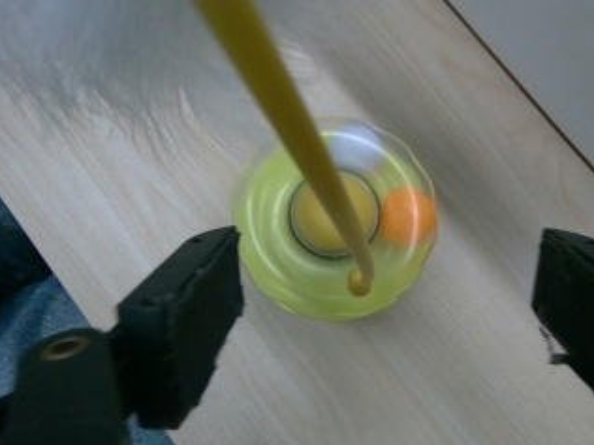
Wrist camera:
Operator: will need to grip the orange ball at 408,224, how wide is it
(Unit: inches) Round it.
Robot: 1 inch
Operator: How far does the camera sit from the orange ball at 408,224 (inches)? Round it.
Robot: 7 inches
